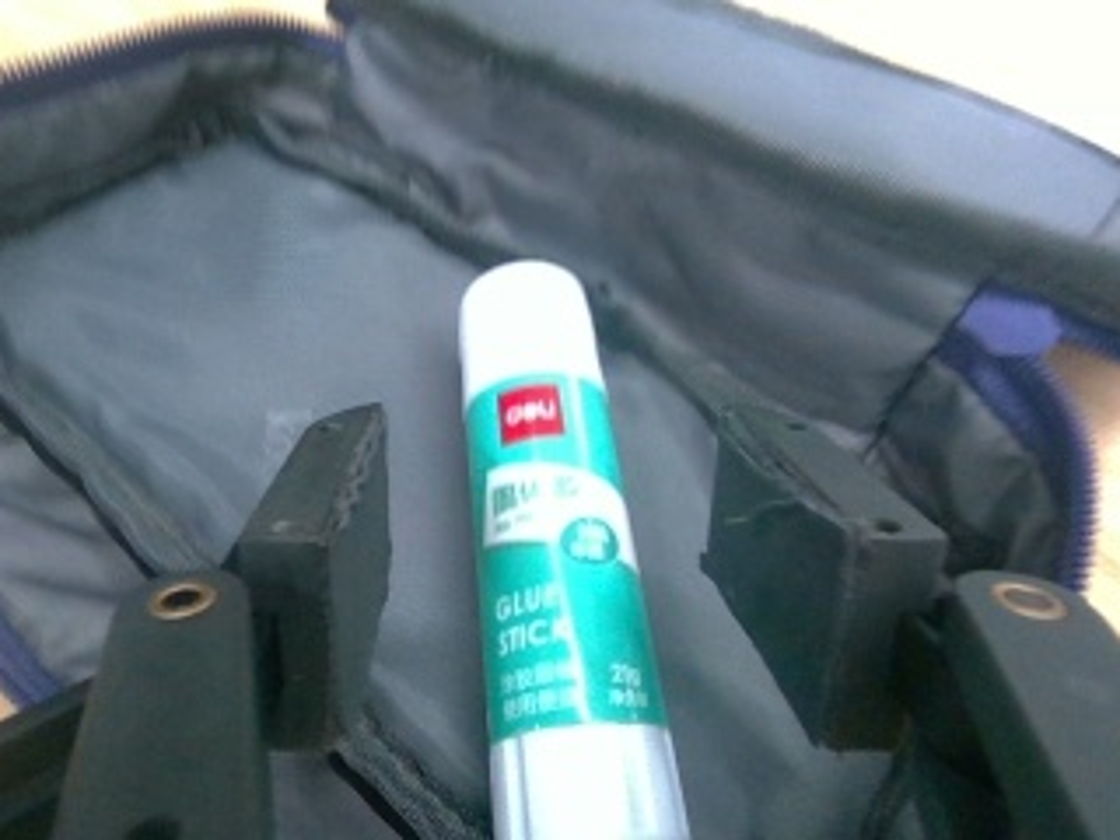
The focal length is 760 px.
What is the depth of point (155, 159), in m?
0.187
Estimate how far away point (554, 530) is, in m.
0.092
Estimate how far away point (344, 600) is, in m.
0.073
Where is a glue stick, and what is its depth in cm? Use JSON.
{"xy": [586, 782], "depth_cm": 8.5}
